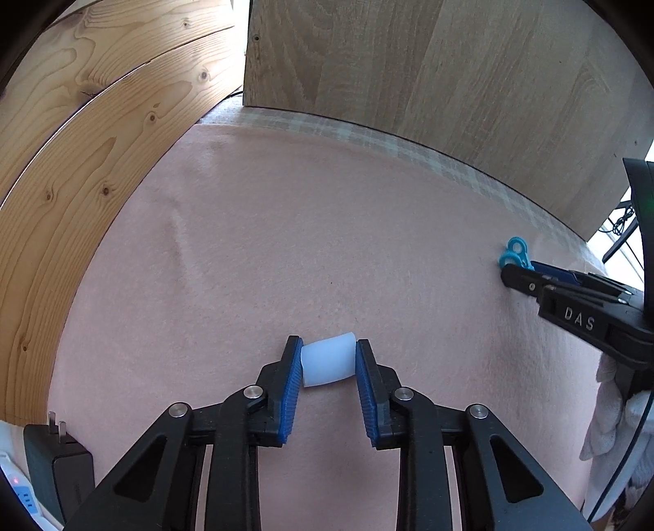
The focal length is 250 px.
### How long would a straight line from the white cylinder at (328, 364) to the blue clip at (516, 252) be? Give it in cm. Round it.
18 cm

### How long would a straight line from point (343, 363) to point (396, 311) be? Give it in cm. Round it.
5 cm

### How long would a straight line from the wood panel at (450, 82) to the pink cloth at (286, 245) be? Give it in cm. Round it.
22 cm

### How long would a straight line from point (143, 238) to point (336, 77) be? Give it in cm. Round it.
22 cm

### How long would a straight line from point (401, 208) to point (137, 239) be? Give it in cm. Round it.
20 cm

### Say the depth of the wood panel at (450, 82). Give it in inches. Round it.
7 in

